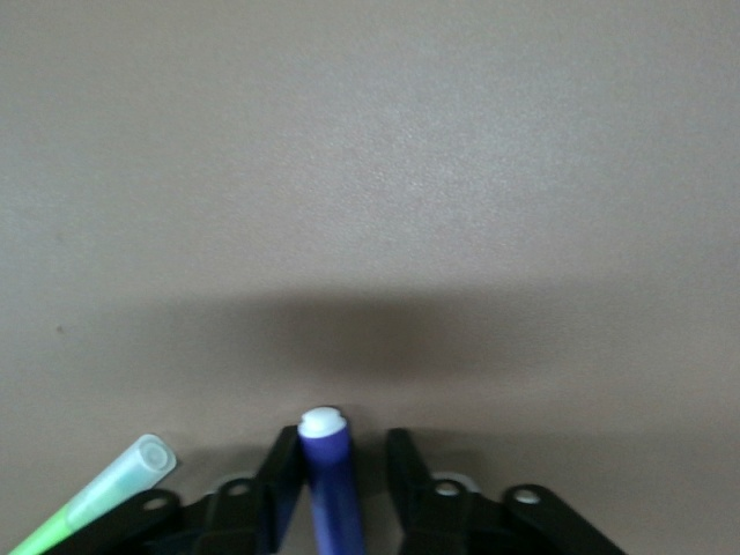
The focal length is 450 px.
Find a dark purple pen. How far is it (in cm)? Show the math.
Pixel: (331, 475)
Edges: (309, 485), (353, 479)
Apparent span = √((353 − 309)² + (485 − 479)²) = 44 px
Actual span ≈ 1.4 cm
Distance from the camera = focal length × actual span / apparent span = 450 × 1.4 / 44 = 14.3 cm
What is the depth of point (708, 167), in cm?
13.9
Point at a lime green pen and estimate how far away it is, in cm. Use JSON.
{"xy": [111, 493], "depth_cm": 15.1}
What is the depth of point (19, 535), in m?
0.160
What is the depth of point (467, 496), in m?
0.116
